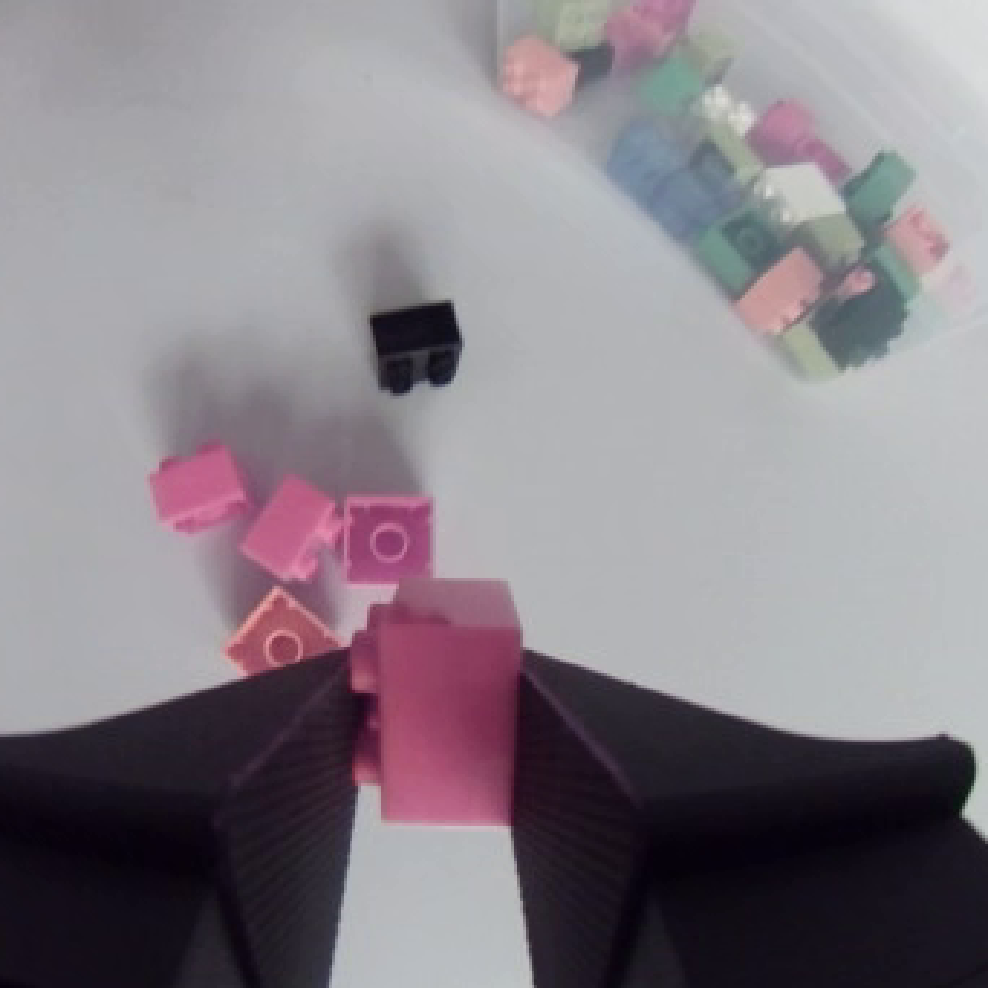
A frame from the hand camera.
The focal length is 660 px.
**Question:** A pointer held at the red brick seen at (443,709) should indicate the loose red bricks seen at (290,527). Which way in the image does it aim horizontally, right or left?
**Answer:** left

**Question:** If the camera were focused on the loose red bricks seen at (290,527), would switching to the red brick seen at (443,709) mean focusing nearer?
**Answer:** yes

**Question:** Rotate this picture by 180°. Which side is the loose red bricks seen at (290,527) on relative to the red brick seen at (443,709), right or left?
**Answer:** right

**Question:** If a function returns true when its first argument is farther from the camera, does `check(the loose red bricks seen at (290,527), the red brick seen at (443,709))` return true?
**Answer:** yes

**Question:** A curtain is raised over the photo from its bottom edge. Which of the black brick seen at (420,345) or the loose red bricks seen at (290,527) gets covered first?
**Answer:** the loose red bricks

